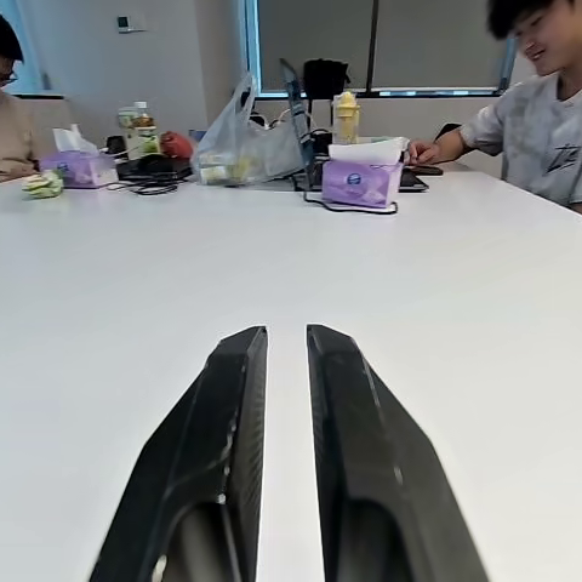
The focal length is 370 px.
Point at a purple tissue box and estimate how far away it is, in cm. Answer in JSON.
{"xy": [357, 184], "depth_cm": 64.1}
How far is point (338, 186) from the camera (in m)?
0.656
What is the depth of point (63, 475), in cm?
18.7
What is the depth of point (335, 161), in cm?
65.2
